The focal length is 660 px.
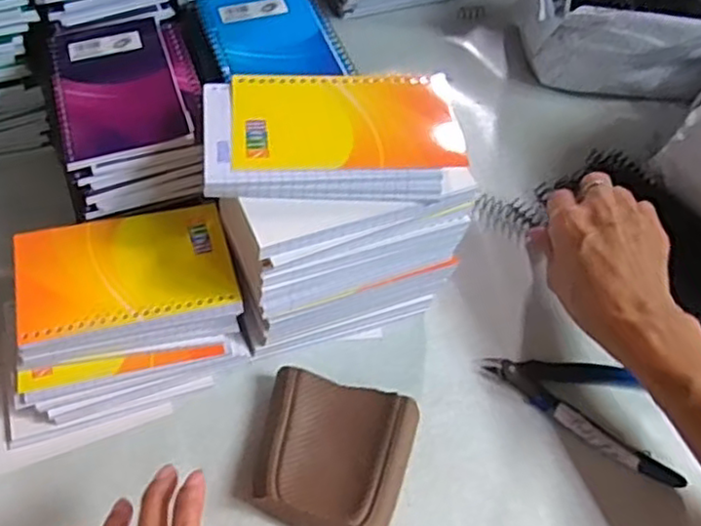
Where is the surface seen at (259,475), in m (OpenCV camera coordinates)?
(-0.055, 0.125, 0.393)

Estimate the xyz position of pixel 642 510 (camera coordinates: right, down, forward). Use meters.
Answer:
(0.168, 0.145, 0.429)

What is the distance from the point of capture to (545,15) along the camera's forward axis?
0.595 meters

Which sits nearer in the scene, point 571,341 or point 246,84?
point 246,84

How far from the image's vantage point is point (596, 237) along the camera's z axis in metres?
0.452

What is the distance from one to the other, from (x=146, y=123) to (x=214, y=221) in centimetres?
7.6

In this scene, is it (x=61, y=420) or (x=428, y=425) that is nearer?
(x=61, y=420)

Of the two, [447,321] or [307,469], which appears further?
[447,321]

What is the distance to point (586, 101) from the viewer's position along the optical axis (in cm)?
63.7

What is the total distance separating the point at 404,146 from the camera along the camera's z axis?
381 mm

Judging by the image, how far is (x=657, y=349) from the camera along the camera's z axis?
1.369 feet

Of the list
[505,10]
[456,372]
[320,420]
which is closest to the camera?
[320,420]

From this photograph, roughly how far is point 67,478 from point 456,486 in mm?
236

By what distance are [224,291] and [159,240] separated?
58 mm

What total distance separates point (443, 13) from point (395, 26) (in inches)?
2.16

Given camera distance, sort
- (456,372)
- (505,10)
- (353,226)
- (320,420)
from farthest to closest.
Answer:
(505,10), (456,372), (320,420), (353,226)

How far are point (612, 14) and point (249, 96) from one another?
331 millimetres

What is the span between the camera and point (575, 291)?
453 millimetres

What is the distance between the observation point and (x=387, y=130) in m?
0.386

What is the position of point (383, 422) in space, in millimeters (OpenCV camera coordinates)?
(18, 96, 416)

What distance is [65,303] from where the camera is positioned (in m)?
0.369

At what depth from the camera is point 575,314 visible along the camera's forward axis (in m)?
0.455

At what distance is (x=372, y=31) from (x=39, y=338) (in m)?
0.465
